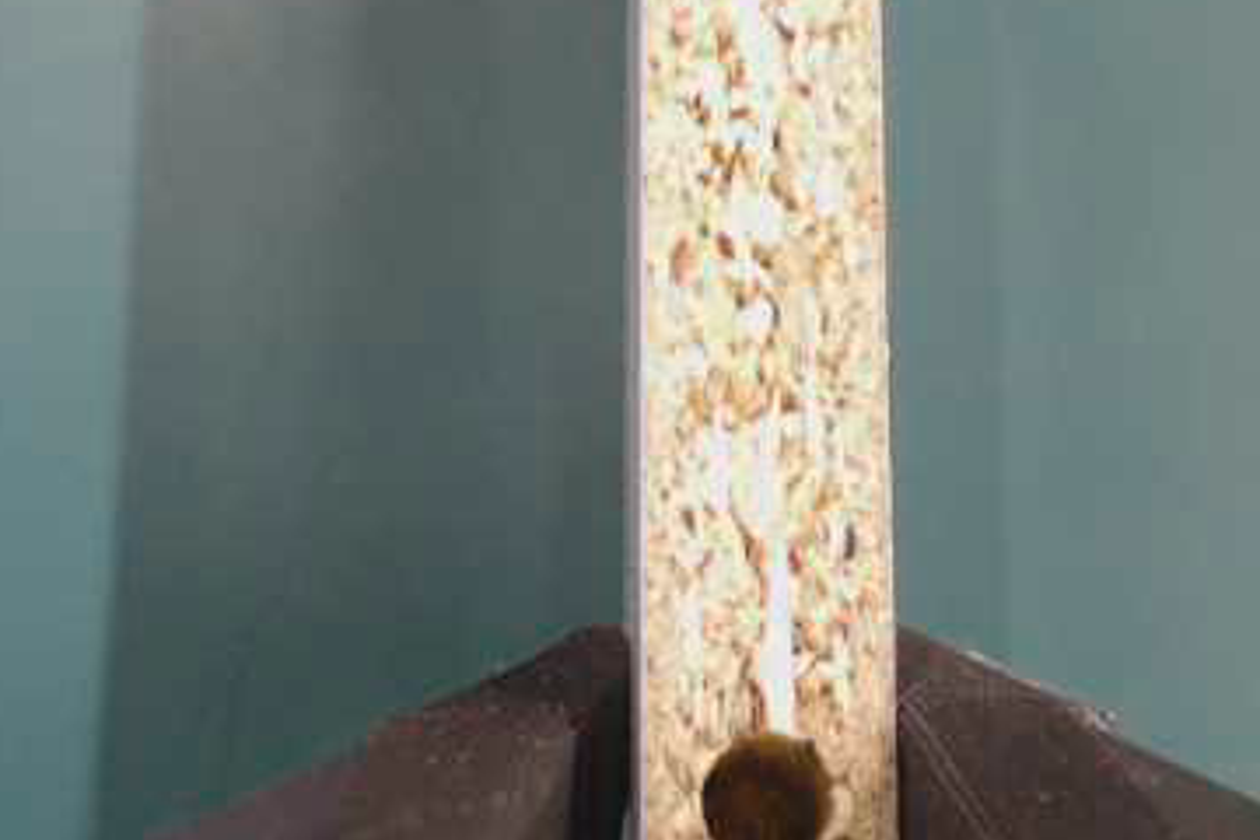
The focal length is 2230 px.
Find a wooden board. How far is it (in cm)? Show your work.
Location: (768, 313)
Edges: (635, 573), (894, 573)
Span in the image = 894 − 635 = 259 px
Physical span ≈ 1.7 cm
Depth = focal length × physical span / span in the image = 2230 × 1.7 / 259 = 14.6 cm
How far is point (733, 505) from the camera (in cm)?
14.0
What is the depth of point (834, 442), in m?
0.130
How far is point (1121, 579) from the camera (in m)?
0.187
